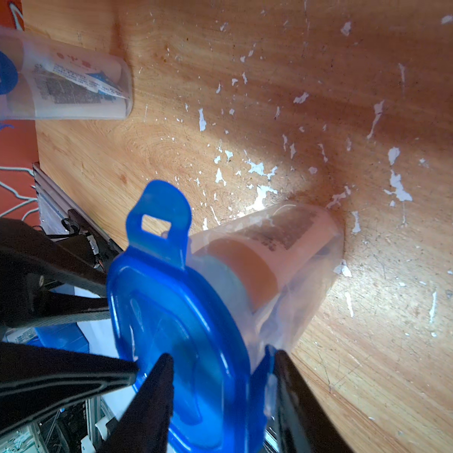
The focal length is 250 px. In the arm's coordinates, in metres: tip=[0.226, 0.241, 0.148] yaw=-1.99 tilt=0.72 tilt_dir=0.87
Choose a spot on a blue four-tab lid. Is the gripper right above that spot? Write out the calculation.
Blue four-tab lid: pixel (170, 315)
Going straight down, the gripper lands at: (225, 365)
Error right in the picture: about -0.018 m
Error up in the picture: about 0.017 m
Picture right, in the arm's axes = (cos(yaw), sin(yaw)) = (cos(-1.99), sin(-1.99)) = (-0.407, -0.913)
Picture up, in the arm's axes = (-sin(yaw), cos(yaw)) = (0.913, -0.407)
Move = error right * picture right + error up * picture up = -0.018 * (-0.407, -0.913) + 0.017 * (0.913, -0.407) = (0.023, 0.010) m
Target = tip + move = (0.226, 0.241) + (0.023, 0.010) = (0.249, 0.251) m
Distance to move = sqrt(0.023^2 + 0.010^2) = 0.025 m
Lined up (within 0.02 m)? 0.025 >= 0.02, so no
